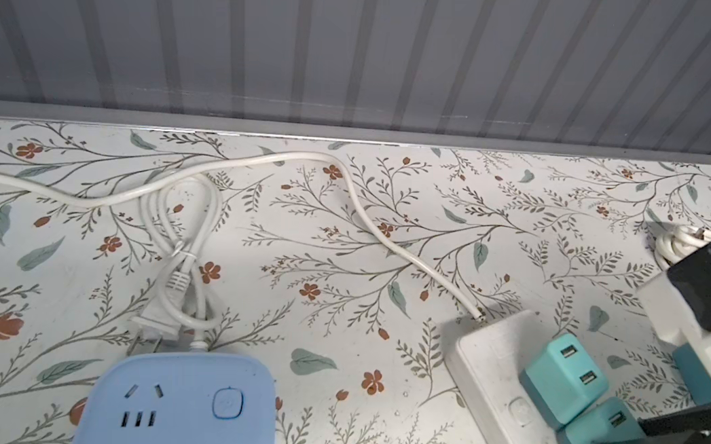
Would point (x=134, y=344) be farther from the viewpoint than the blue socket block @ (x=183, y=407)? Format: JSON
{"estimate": true}
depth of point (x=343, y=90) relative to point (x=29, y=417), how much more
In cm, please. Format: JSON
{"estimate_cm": 20.7}
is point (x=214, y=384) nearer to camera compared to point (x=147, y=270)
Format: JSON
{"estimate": true}
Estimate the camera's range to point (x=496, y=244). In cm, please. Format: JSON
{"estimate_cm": 42.4}
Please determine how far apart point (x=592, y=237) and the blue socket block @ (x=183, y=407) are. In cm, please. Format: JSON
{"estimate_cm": 40.0}
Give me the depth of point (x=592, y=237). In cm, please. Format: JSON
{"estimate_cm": 45.3}
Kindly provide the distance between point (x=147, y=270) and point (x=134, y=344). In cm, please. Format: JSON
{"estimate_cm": 5.5}
